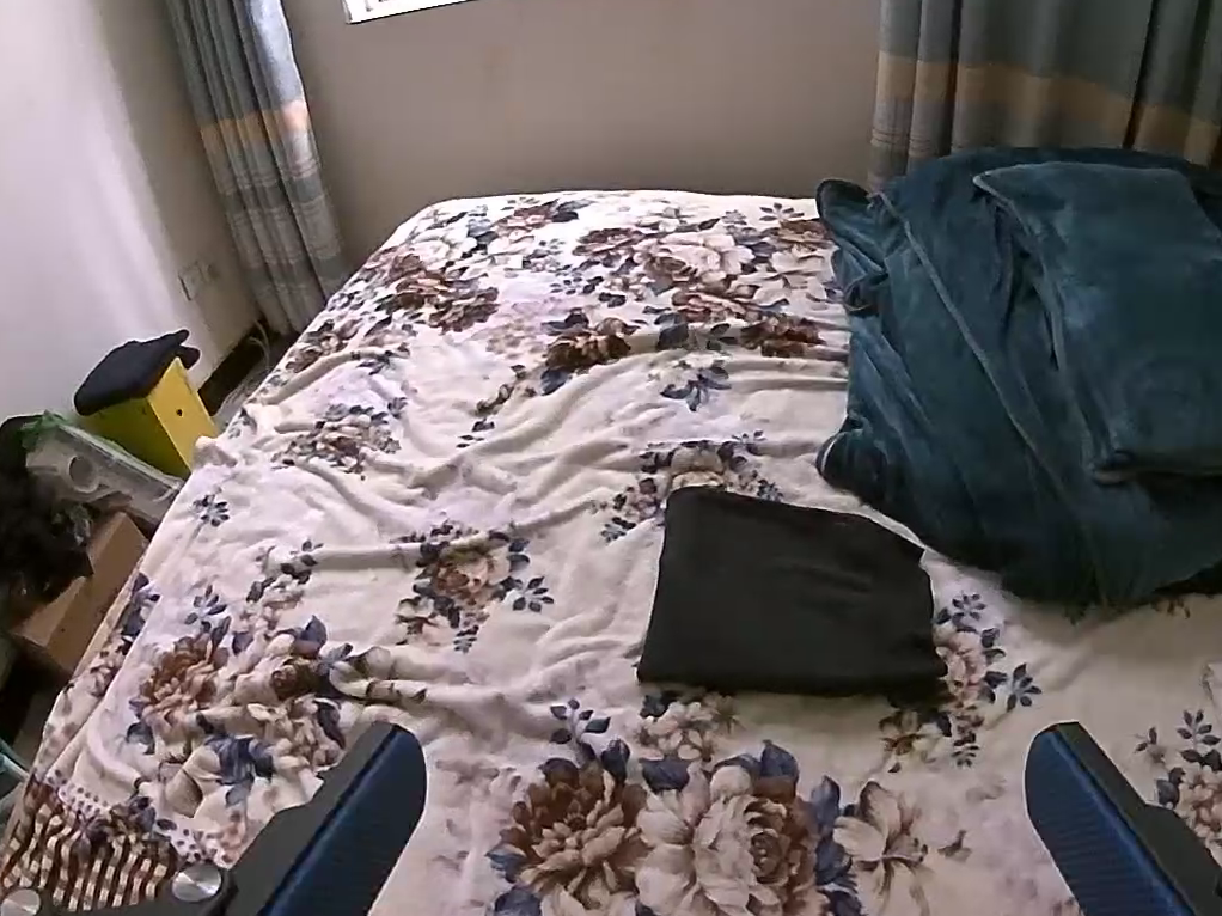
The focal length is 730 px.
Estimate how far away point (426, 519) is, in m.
0.860
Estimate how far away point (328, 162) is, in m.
1.697
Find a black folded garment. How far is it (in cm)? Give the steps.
Location: (794, 598)
Edges: (656, 582), (933, 618)
Span in pixels = sqrt((933 - 656)**2 + (618 - 582)**2) = 279 px
Physical span ~ 29.3 cm
Distance = focal length * physical span / span in pixels = 730 * 29.3 / 279 = 76.7 cm
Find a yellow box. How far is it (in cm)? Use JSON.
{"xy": [148, 415], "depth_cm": 132.8}
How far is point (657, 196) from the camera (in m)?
1.420
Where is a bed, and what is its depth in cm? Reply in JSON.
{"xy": [429, 466], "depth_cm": 91.7}
